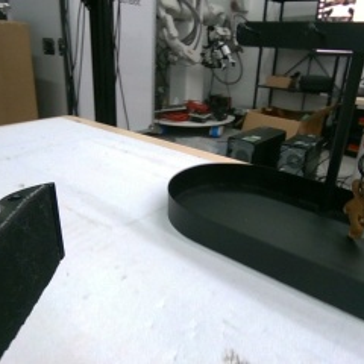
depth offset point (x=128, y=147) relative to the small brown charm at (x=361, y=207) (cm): 25.8
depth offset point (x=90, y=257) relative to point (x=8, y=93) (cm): -152.2
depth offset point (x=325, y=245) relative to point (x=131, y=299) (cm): 8.4
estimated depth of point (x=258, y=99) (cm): 334.3
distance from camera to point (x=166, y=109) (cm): 303.2
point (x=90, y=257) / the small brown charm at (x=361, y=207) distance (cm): 24.7
